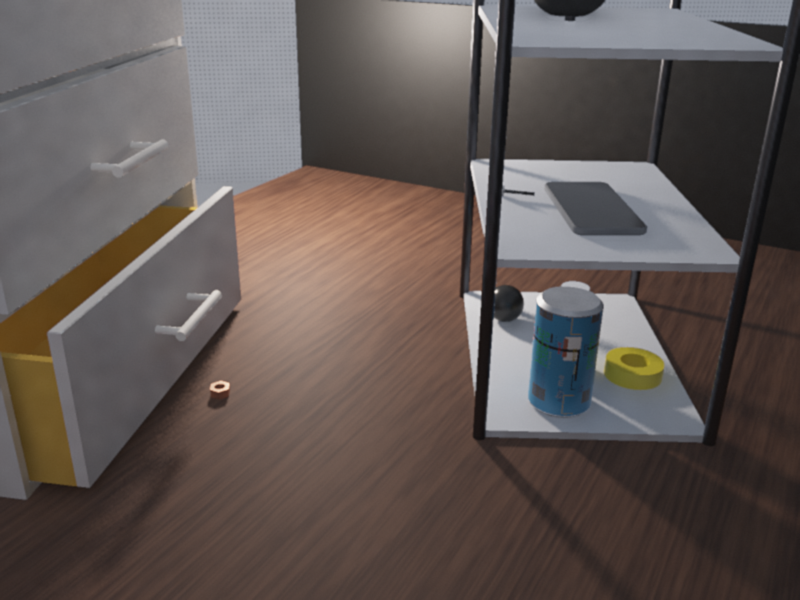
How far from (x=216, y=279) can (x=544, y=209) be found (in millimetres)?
400

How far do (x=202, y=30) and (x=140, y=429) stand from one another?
2831mm

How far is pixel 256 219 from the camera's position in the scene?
1388 millimetres

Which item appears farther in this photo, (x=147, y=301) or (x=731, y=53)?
(x=147, y=301)

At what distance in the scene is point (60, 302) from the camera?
39.03 inches

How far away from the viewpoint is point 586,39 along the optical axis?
69.8cm

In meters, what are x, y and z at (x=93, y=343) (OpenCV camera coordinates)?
(-0.267, 0.038, 0.706)

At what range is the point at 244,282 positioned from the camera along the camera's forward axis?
115.1 centimetres

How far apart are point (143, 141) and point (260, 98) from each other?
2712 millimetres

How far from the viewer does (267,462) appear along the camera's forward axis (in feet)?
2.540

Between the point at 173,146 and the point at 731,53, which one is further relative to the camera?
the point at 173,146

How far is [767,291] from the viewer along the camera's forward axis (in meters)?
1.144

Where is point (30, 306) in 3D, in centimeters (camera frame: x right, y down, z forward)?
(-42.4, 0.7, 93.1)

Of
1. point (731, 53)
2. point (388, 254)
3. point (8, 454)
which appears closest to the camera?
point (731, 53)

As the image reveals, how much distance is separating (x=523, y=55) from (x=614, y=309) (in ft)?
1.626

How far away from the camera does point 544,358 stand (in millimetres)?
813

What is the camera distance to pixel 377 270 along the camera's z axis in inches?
47.06
